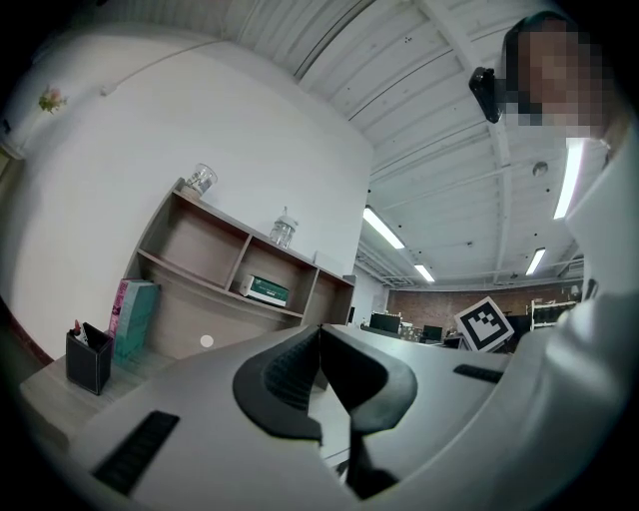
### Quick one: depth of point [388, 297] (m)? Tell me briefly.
Looking through the camera, point [388, 297] is about 5.53 metres away.

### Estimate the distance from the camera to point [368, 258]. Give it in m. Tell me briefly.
The range from the camera to point [368, 258] is 4.14 metres.

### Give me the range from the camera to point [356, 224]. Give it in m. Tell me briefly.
The camera is separated from point [356, 224] by 1.05 metres.

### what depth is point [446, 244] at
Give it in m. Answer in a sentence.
Relative to the camera, point [446, 244] sits at a depth of 2.56 metres.

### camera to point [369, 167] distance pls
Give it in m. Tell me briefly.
Measured from the camera, point [369, 167] is 1.31 metres away.

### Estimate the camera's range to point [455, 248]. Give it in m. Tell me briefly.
The picture puts point [455, 248] at a depth of 2.54 metres.

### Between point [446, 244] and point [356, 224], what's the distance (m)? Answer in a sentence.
The direct distance between point [446, 244] and point [356, 224] works out to 2.81 metres.

